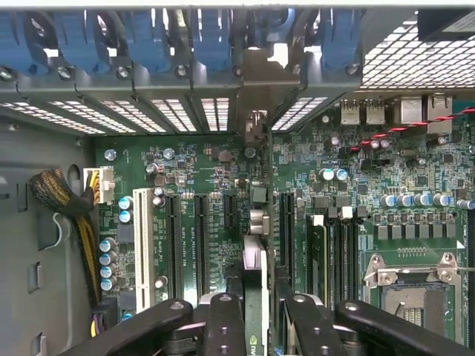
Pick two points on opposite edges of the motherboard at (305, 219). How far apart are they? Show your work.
Real span ≈ 27.4 cm
Edge pixels: (99, 207), (466, 230)
Apparent span = √((466 - 99)² + (230 - 207)²) = 368 px
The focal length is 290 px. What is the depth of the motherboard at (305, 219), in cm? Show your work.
Depth = focal length × real span / apparent span = 290 × 27.4 / 368 = 21.6 cm
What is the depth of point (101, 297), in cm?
20.8
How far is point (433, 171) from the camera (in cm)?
21.7
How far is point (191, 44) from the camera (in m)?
0.098
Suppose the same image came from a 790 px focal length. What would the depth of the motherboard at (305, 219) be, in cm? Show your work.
Depth = focal length × real span / apparent span = 790 × 27.4 / 368 = 58.8 cm
